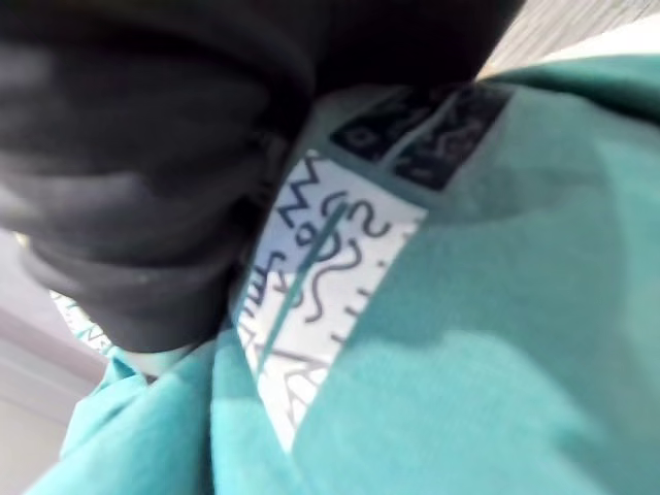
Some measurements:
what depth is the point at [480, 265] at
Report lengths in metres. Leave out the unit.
0.051

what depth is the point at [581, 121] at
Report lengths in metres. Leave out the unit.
0.050

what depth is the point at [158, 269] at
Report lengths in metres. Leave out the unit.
0.062

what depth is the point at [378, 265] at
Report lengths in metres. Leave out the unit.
0.056

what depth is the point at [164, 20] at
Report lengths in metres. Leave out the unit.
0.037

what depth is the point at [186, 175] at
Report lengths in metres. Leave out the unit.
0.052

